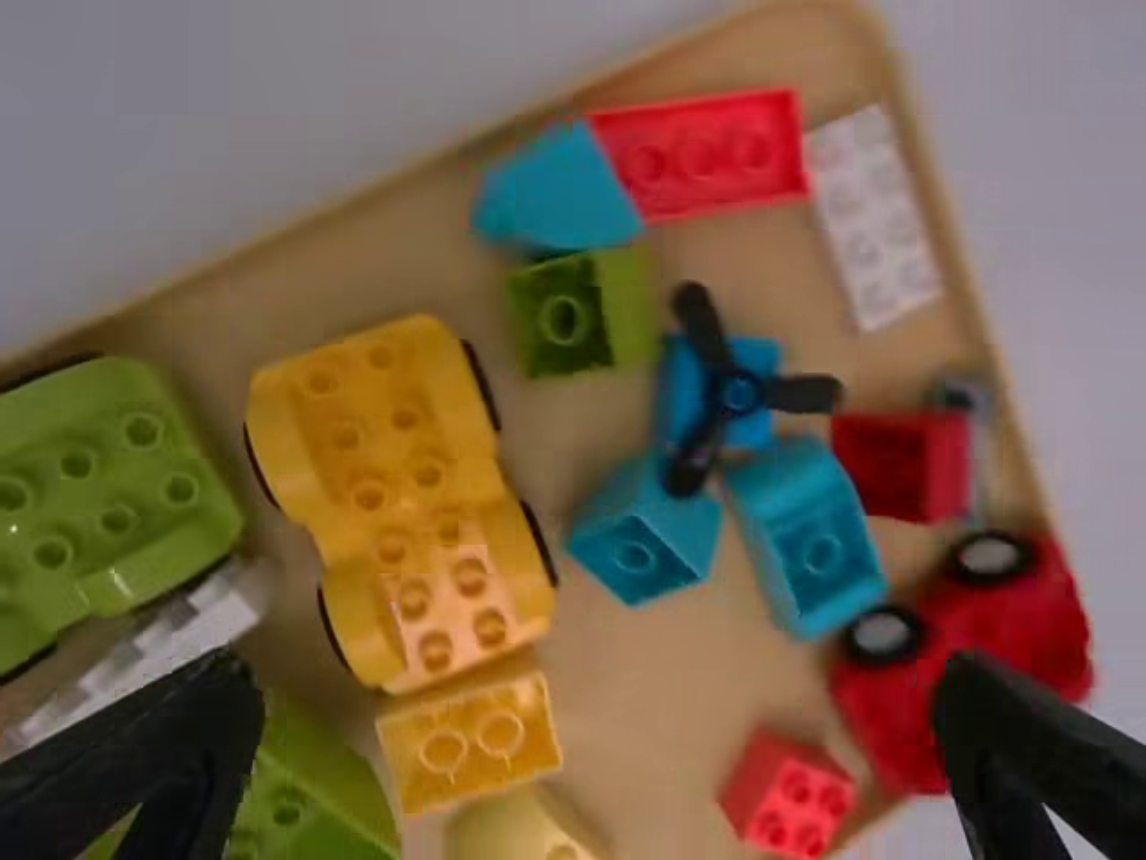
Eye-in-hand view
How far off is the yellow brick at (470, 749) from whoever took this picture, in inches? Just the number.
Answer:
7.8
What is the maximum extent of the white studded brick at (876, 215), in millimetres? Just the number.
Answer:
66
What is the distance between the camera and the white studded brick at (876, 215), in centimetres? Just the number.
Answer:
22.4
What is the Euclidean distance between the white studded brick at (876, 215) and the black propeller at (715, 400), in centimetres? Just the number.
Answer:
8.6
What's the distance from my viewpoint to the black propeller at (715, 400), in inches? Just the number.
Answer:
7.9
